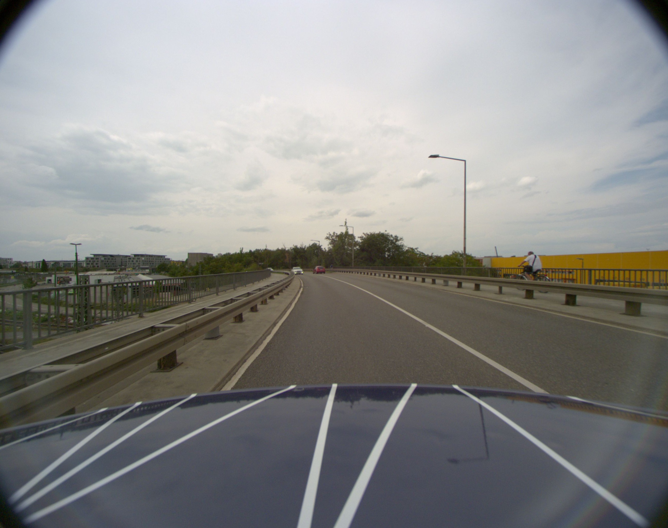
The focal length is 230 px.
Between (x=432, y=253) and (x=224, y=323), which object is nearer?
(x=224, y=323)

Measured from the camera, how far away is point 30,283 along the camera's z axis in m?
77.0

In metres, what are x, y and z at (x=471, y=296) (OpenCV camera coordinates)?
(5.33, 1.17, 9.17)

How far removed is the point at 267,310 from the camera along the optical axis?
320 inches

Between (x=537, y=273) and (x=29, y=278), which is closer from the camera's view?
(x=537, y=273)

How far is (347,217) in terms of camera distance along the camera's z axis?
51901 mm

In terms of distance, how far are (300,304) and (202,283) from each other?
4.04 m

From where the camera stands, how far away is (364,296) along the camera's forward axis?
10.3m

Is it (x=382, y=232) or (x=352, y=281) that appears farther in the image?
(x=382, y=232)

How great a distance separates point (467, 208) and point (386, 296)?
412 inches

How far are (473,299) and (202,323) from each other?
8.76 meters

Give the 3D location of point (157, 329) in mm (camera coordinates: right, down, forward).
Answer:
(-4292, 1511, 5654)

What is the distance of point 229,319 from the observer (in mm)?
4817

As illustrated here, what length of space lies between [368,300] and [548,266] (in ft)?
23.5

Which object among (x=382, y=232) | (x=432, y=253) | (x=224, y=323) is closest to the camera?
(x=224, y=323)

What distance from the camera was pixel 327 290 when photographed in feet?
48.3

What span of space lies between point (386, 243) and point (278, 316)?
39.5 meters

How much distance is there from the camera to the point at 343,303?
9737 mm

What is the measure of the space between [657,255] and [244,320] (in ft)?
370

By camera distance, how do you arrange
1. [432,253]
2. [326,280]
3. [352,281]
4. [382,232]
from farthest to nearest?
[432,253]
[382,232]
[326,280]
[352,281]

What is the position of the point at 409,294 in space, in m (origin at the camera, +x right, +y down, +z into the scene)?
(3.28, 1.25, 10.37)

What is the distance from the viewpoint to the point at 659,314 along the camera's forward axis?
5344 mm

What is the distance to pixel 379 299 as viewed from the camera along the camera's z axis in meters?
9.29
